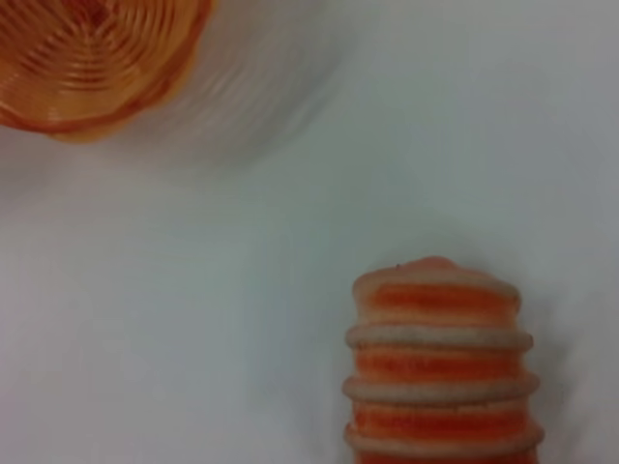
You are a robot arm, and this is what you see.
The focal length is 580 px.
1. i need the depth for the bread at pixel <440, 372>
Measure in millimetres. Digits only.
173
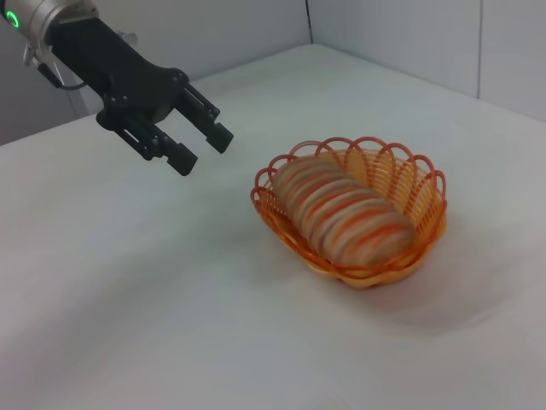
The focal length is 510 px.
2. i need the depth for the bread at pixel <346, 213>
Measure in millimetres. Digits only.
358
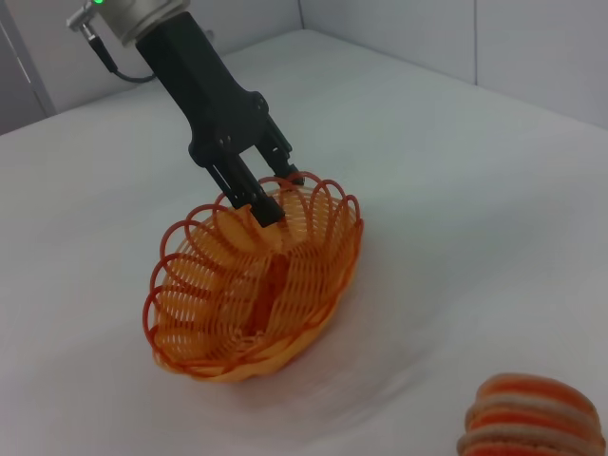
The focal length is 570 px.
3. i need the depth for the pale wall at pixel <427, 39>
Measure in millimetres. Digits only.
650
